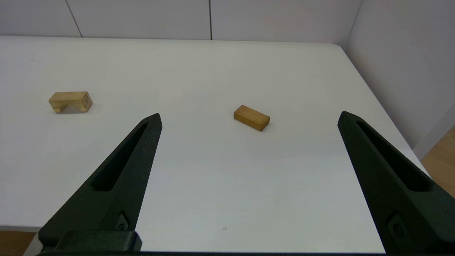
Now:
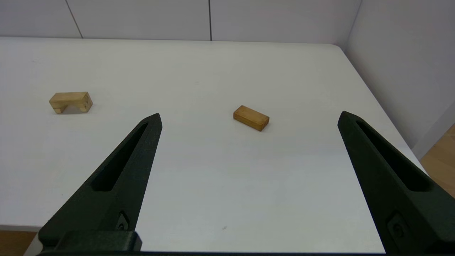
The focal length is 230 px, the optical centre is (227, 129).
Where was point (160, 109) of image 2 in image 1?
[159, 109]
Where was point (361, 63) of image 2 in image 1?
[362, 63]
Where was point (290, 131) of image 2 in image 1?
[291, 131]
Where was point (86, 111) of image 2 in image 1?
[86, 110]
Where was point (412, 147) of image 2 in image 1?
[413, 147]
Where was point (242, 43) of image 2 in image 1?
[243, 42]
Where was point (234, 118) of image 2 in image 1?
[235, 118]
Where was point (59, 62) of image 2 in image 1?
[59, 61]
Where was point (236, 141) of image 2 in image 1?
[236, 141]
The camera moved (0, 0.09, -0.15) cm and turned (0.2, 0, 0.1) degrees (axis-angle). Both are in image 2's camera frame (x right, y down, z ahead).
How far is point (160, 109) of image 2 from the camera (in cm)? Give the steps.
Same point in image 1: (159, 109)
Lens distortion: small
Without the rotation = (159, 109) rotated by (-0.2, 0, -0.1) degrees = (159, 110)
Disparity in x = 159 - 160 = -1 px, too small to triangulate
Estimated depth: about 44.3 cm
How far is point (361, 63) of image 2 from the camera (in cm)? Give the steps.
Same point in image 1: (362, 63)
Lens distortion: small
Without the rotation = (362, 63) rotated by (-0.2, 0, -0.1) degrees = (362, 64)
Disparity in x = 362 - 361 = 1 px, too small to triangulate
Estimated depth: about 57.9 cm
